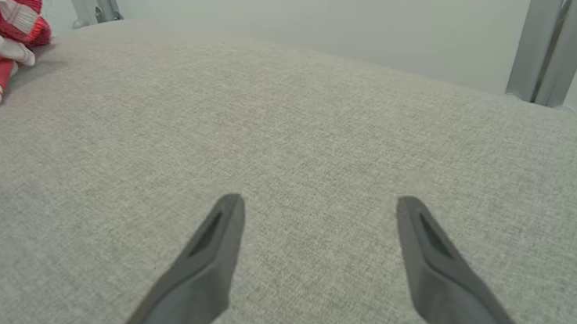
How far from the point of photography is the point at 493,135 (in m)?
0.219

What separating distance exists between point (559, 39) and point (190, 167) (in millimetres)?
498

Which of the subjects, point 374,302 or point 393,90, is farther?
point 393,90

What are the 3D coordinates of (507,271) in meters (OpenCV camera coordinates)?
(0.082, 0.041, 0.140)

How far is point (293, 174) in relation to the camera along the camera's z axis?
196 millimetres

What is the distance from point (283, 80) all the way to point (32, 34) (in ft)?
0.781

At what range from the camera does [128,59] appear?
356 millimetres

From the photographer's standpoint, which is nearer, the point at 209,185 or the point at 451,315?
the point at 451,315

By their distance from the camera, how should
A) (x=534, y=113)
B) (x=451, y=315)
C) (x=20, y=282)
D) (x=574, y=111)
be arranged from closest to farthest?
(x=451, y=315) → (x=20, y=282) → (x=534, y=113) → (x=574, y=111)

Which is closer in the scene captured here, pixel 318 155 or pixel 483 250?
pixel 483 250

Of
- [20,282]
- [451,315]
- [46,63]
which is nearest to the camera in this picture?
[451,315]

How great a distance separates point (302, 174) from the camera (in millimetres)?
195

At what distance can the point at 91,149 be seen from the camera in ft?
0.761

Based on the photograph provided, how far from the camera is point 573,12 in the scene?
444 mm

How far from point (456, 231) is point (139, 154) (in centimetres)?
17.0

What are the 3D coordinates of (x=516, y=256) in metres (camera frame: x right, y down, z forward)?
(0.089, 0.037, 0.145)

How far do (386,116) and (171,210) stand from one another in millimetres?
139

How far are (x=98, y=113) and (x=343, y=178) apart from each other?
18.0 centimetres

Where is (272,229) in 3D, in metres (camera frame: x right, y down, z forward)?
(-0.006, 0.029, 0.167)

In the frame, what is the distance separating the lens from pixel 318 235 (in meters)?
0.162

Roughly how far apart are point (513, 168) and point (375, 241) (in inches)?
3.54

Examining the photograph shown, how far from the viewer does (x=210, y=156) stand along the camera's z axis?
21.5 cm

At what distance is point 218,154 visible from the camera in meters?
0.216
